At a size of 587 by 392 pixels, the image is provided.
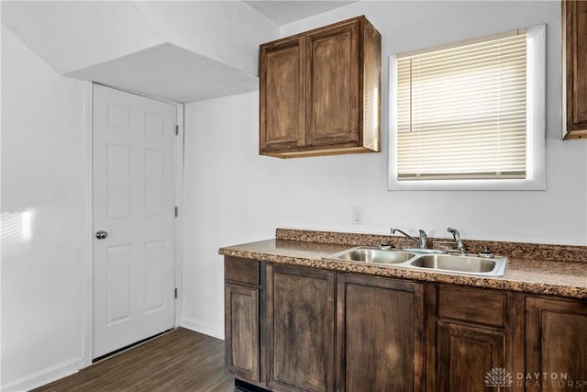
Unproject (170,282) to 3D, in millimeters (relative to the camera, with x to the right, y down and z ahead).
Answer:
(-1163, 813, 3469)

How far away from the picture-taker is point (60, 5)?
2.12 m

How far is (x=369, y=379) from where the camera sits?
190cm

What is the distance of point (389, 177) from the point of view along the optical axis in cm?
248

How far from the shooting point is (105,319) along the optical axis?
2924 millimetres

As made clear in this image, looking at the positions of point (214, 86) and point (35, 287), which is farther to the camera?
point (214, 86)

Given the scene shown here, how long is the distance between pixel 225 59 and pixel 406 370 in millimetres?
2147

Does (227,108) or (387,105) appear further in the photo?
(227,108)

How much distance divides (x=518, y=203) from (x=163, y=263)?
2870mm

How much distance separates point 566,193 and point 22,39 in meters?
3.43

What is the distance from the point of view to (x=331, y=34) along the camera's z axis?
234 centimetres

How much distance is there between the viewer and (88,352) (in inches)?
109

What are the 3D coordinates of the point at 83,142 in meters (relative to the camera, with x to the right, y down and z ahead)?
(-1.57, -0.40, 2.76)

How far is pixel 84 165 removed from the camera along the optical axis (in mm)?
2762

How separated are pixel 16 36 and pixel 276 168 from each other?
6.38 feet

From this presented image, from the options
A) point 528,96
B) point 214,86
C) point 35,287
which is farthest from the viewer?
point 214,86

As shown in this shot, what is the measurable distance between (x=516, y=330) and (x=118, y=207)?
2.83 metres

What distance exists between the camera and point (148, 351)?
3010 mm

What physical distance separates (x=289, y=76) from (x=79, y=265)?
2.08 meters

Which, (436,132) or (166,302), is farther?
(166,302)

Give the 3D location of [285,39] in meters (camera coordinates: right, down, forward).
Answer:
(-0.05, -1.08, 2.54)

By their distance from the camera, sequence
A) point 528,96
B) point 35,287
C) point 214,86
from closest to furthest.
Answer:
point 528,96 → point 35,287 → point 214,86

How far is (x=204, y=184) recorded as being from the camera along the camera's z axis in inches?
134
